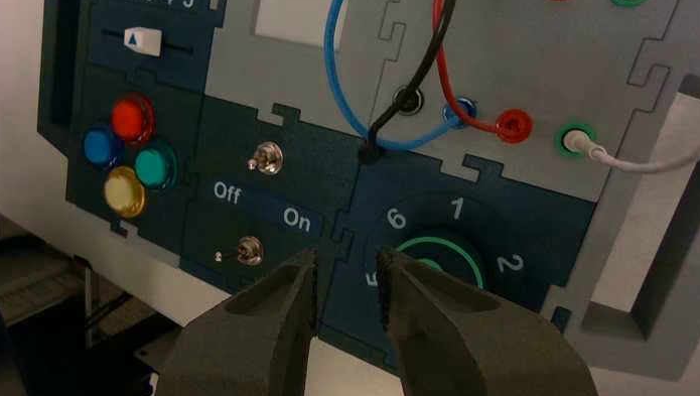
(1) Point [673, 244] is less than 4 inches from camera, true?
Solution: no
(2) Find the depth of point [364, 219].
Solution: 21.0 centimetres
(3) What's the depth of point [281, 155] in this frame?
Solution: 22.1 centimetres
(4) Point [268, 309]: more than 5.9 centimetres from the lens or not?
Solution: yes
